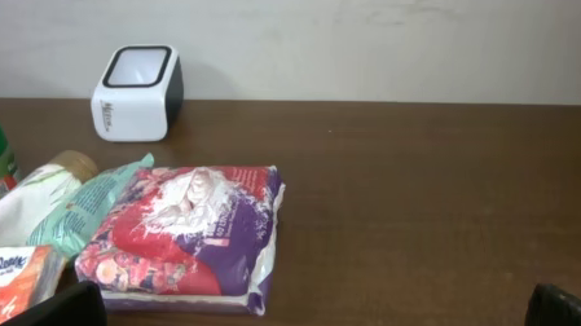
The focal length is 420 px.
If the gripper's lateral error is its position minus the orange packet located at (17,272)'s, with leftward positive in the camera view, is that error negative or positive?
=> negative
To shove the mint-green packet located at (65,230) toward the middle of the image, which side of it do you press on, left or right?
=> left
Sliding the mint-green packet located at (65,230) straight sideways out of the frame, which way is the shorter trip, right or left?
=> left
If a left-to-right scan line sweeps across the photo, does it pass the gripper before or after the orange packet located at (17,272)?
=> after
